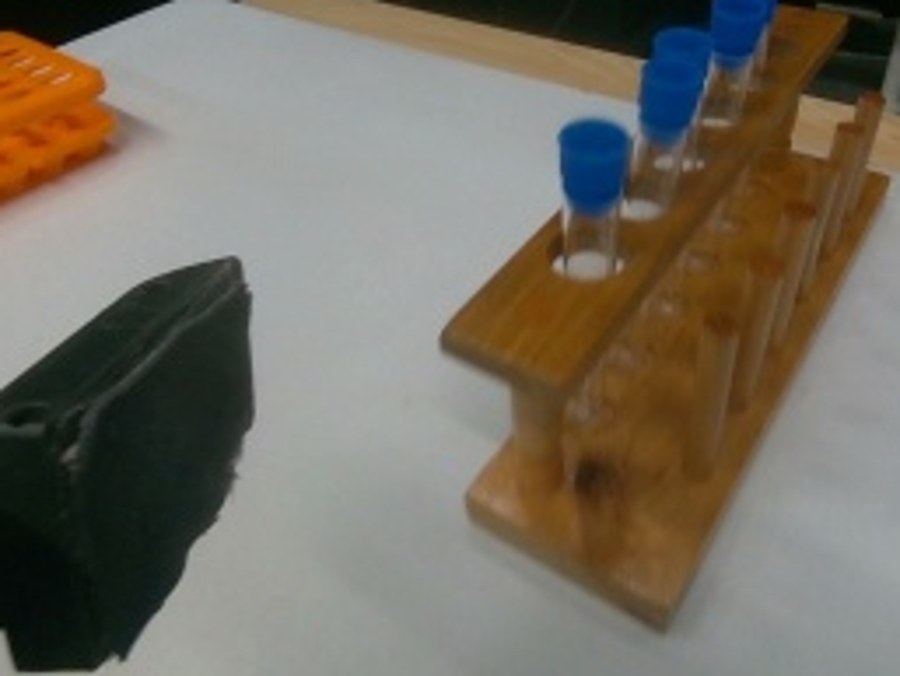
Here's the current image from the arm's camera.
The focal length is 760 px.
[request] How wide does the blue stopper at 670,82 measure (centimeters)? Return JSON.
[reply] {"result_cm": 1.4}
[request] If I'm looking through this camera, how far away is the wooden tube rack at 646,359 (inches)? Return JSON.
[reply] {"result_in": 10.6}
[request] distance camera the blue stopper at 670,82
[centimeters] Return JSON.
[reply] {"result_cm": 20.1}
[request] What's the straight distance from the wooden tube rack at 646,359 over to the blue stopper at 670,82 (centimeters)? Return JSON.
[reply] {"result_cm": 10.6}
